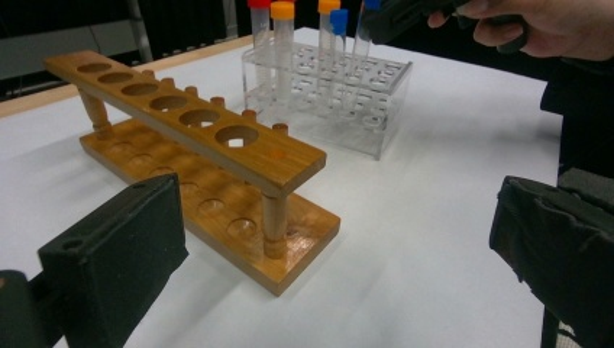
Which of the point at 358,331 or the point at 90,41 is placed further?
the point at 90,41

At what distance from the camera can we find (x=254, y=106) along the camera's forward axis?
1.120 feet

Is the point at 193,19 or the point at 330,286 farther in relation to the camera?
the point at 193,19

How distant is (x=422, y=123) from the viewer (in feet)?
1.201

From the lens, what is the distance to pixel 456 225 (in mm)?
239

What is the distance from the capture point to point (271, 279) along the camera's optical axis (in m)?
0.179

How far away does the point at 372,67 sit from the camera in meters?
0.309

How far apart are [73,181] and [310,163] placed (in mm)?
226

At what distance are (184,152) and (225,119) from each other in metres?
0.111

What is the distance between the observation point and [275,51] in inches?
11.84

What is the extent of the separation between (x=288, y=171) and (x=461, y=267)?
0.471 ft

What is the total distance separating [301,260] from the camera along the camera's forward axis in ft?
0.630

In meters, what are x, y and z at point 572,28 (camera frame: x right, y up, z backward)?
(0.211, 0.116, -0.248)

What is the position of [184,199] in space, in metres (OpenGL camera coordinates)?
(-0.088, -0.018, -0.227)

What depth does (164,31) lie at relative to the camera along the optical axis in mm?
2226

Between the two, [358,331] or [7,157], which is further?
[7,157]

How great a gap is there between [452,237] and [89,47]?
186.0cm

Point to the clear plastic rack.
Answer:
(377, 116)
